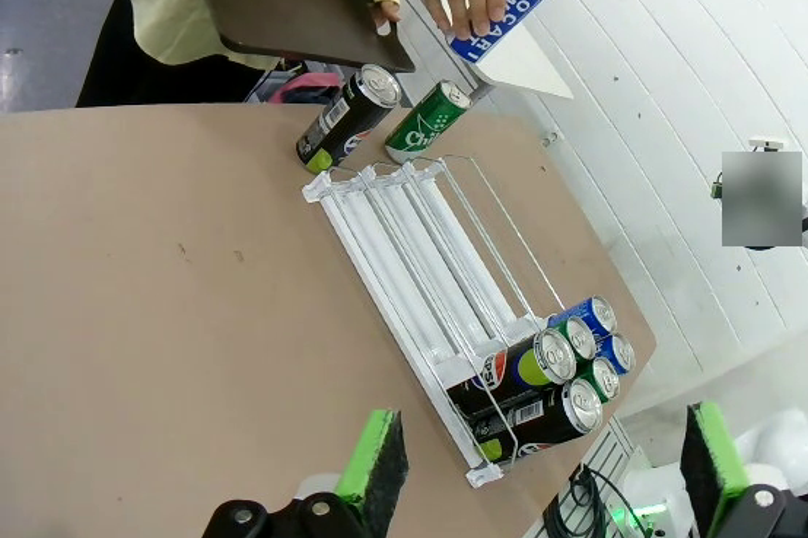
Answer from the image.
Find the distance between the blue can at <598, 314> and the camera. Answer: Measured from the camera, the blue can at <598, 314> is 61.4 centimetres away.
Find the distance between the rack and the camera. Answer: Measured from the camera, the rack is 65.1 centimetres away.
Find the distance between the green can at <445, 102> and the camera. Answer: Measured from the camera, the green can at <445, 102> is 64.5 centimetres away.
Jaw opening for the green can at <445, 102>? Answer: To grasp the green can at <445, 102>, the gripper must open about 4.8 centimetres.
